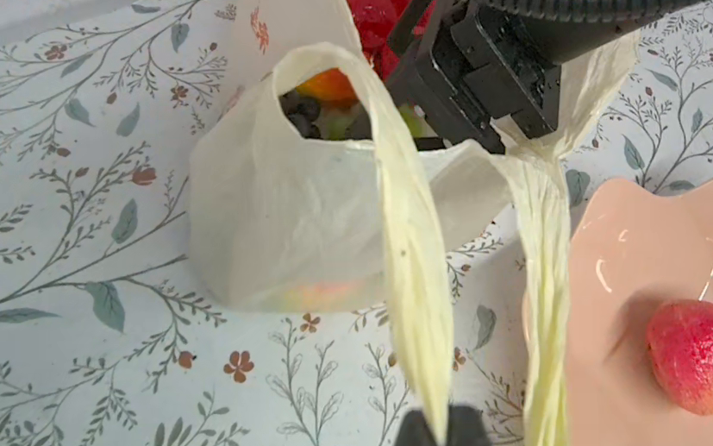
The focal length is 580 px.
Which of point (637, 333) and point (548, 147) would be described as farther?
point (637, 333)

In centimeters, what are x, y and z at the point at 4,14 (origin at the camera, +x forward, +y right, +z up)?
(51.6, -28.9, 16.8)

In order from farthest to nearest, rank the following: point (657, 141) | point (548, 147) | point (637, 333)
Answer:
point (657, 141) > point (637, 333) > point (548, 147)

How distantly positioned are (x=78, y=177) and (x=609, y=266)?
36.1cm

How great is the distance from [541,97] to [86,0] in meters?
0.472

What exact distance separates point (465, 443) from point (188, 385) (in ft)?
1.019

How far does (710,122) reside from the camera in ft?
1.464

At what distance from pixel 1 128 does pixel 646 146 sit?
482 millimetres

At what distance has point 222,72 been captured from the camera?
0.475 meters

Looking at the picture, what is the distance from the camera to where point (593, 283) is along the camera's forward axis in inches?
14.06

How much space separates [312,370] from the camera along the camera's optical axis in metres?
0.371

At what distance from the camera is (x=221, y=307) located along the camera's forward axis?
390mm

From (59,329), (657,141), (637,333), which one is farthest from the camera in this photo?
(657,141)

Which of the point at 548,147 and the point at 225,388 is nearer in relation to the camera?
the point at 548,147

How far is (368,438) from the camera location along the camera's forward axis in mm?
353

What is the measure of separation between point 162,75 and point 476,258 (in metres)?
0.278

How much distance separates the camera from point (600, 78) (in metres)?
0.214

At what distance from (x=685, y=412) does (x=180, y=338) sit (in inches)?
11.93

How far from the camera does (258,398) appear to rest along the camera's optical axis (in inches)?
14.42

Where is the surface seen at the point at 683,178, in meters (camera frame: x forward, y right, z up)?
(0.423, 0.256, 0.031)

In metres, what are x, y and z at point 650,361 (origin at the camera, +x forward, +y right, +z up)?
(0.357, 0.184, -0.080)

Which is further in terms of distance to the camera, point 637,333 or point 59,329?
point 59,329

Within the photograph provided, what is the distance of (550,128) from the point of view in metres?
0.206
